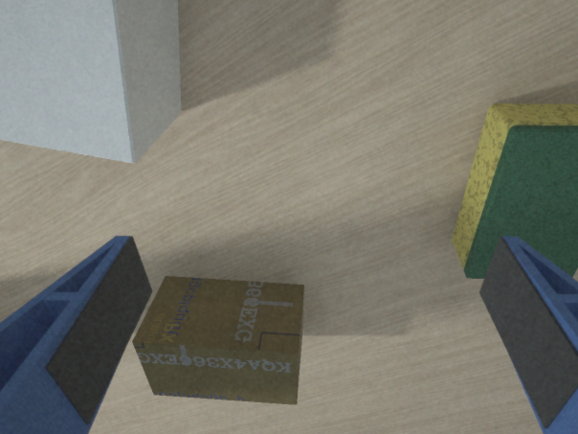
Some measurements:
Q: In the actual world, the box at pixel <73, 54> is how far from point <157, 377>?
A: 19.5 centimeters
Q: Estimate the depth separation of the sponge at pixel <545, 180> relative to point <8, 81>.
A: 2.5 centimeters
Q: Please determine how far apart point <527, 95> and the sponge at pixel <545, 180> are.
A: 4.3 centimeters
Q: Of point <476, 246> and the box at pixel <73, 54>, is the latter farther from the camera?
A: no
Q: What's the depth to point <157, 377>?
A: 24.3 centimeters
